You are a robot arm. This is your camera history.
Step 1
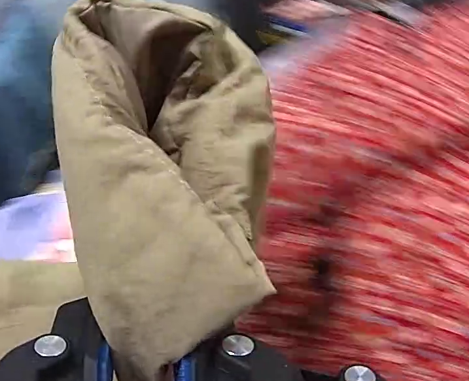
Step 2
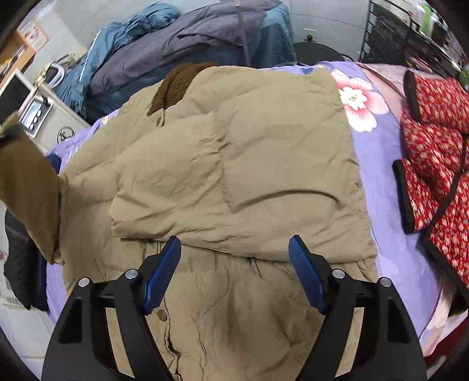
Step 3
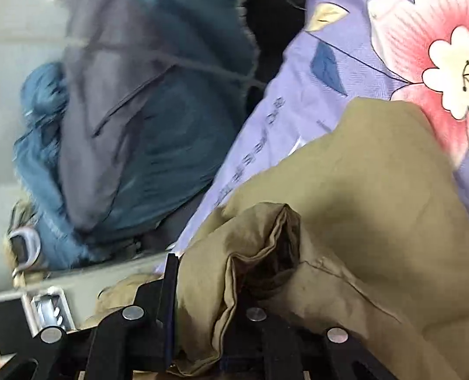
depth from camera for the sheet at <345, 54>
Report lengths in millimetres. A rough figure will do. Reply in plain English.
The distance from the camera to the sheet at <345, 54> comes out to 166 mm.
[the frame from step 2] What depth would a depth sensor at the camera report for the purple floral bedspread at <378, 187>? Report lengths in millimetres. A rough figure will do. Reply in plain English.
The distance from the camera to the purple floral bedspread at <378, 187> is 199 mm.
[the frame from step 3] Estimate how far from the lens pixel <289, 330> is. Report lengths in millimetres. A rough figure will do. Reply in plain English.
The z-distance from the camera to pixel <289, 330> is 72 mm.
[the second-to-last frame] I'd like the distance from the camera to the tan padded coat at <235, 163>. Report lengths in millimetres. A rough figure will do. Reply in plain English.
The tan padded coat at <235, 163> lies at roughly 180 mm from the camera.
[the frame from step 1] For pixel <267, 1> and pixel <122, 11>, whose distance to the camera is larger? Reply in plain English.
Of pixel <267, 1> and pixel <122, 11>, the one sitting further away is pixel <267, 1>.
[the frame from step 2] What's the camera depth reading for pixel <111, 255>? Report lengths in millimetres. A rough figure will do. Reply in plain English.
The camera sees pixel <111, 255> at a depth of 213 mm.
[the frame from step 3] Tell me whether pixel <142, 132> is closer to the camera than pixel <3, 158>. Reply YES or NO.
YES
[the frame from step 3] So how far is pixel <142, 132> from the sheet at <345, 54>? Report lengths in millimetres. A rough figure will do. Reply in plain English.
The 3D distance between pixel <142, 132> and the sheet at <345, 54> comes to 464 mm.
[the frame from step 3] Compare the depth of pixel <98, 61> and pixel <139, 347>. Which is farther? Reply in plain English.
For pixel <98, 61> versus pixel <139, 347>, the deeper object is pixel <98, 61>.
